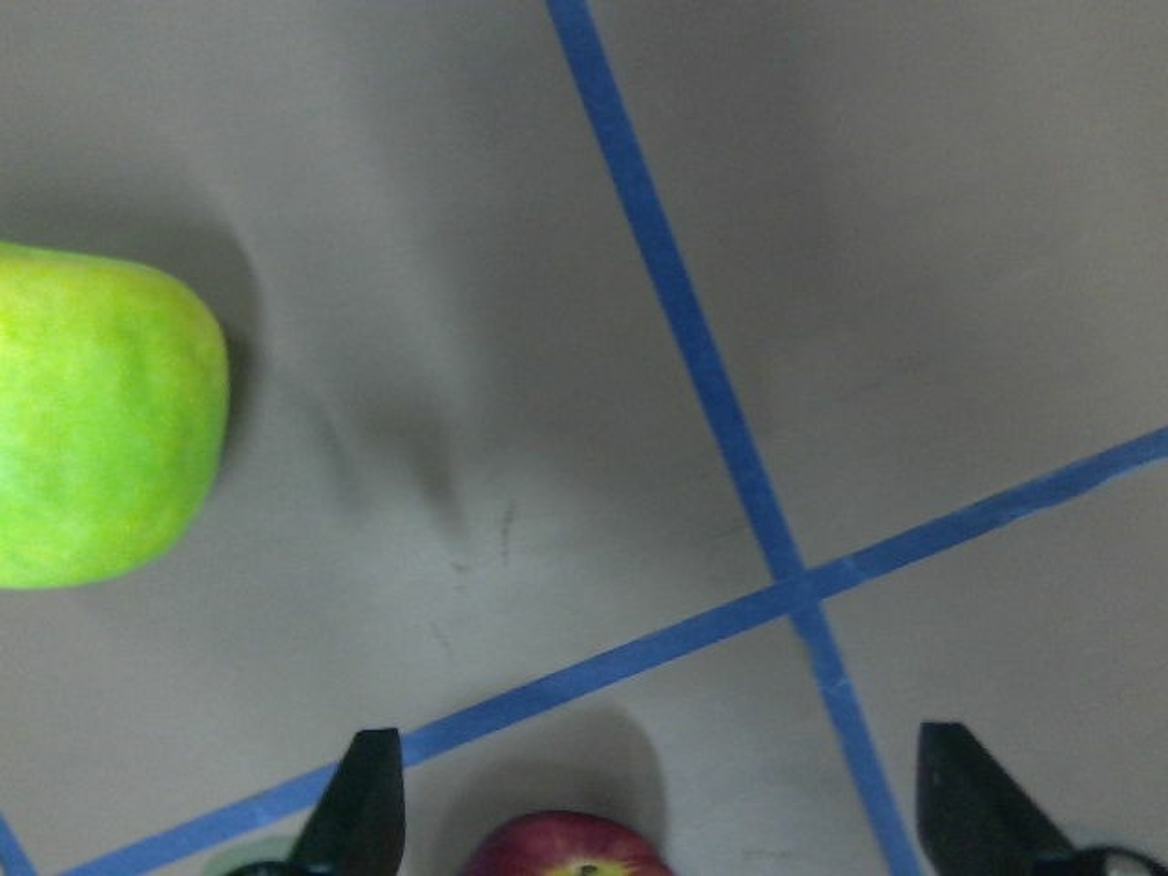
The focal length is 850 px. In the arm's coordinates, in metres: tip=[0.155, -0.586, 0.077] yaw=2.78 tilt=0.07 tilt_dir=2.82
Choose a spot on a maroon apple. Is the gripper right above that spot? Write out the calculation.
Maroon apple: pixel (541, 844)
Spot straight below the gripper: (612, 609)
Gap right in the image ≈ -0.023 m
Gap up in the image ≈ -0.067 m
Image right, in the arm's axes = (cos(yaw), sin(yaw)) = (cos(2.78), sin(2.78)) = (-0.935, 0.354)
Image up, in the arm's axes = (-sin(yaw), cos(yaw)) = (-0.354, -0.935)
Move = gap right × image right + gap up × image up = -0.023 × (-0.935, 0.354) + (-0.067) × (-0.354, -0.935) = (0.045, 0.055) m
Goal = tip + move = (0.155, -0.586) + (0.045, 0.055) = (0.200, -0.531) m
Distance to move = √(0.045² + 0.055²) = 0.071 m
Lined up (within 0.02 m)? 0.071 ≥ 0.02, so no
